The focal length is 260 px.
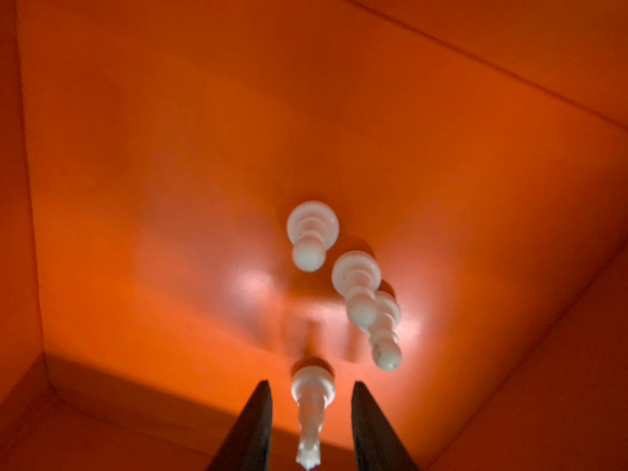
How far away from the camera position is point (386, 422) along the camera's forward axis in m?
0.072

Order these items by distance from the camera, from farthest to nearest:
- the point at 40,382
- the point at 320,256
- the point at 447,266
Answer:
the point at 40,382, the point at 447,266, the point at 320,256

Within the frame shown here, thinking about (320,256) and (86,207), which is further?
(86,207)

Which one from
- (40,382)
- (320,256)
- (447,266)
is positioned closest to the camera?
(320,256)

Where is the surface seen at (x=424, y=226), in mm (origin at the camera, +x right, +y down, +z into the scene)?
(34, -3, 83)

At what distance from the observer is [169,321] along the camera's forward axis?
10.4 cm

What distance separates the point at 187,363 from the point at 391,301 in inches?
3.47

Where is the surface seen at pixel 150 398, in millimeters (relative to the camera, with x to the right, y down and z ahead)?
(-77, 71, 121)

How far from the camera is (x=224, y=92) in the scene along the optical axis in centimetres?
7.4

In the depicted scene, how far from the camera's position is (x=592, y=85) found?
0.069 m

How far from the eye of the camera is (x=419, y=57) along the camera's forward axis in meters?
0.068

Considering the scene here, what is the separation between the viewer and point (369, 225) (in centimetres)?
8.4

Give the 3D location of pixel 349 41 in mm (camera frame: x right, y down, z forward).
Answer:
(9, -45, 68)

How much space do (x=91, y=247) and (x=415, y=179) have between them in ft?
0.370

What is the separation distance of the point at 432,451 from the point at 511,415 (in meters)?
0.043

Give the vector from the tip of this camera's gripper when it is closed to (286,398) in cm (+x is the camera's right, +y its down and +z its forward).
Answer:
(-1.0, 1.3, 2.1)

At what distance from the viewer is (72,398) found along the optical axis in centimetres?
12.4

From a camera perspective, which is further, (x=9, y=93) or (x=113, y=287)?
(x=113, y=287)

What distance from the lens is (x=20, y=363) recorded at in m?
0.105

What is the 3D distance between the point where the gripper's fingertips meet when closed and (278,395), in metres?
0.028

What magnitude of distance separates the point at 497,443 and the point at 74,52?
18.0 centimetres

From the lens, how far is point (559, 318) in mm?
91

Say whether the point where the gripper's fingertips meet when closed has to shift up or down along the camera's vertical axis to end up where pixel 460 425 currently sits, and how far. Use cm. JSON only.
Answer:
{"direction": "down", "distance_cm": 2.3}

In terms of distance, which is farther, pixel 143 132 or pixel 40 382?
pixel 40 382

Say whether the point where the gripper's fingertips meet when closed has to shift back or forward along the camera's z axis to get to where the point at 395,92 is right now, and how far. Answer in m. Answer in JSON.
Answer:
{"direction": "back", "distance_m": 0.022}

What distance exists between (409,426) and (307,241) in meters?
0.101
